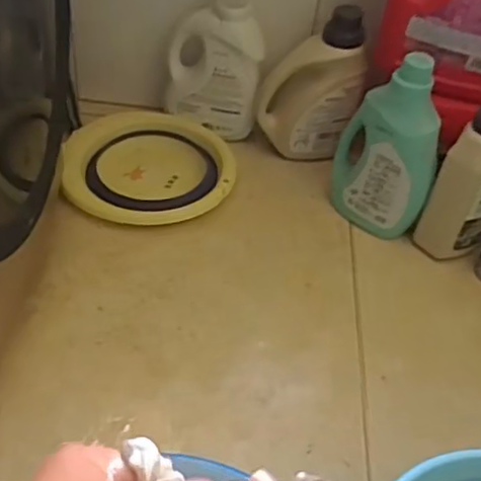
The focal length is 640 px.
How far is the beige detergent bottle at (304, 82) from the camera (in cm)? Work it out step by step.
Edges: (358, 5), (280, 154)
Physical span ≈ 30.3 cm
Span in the image = √((358 − 280)² + (154 − 5)²) = 168 px
Depth = focal length × physical span / span in the image = 640 × 30.3 / 168 = 115.4 cm
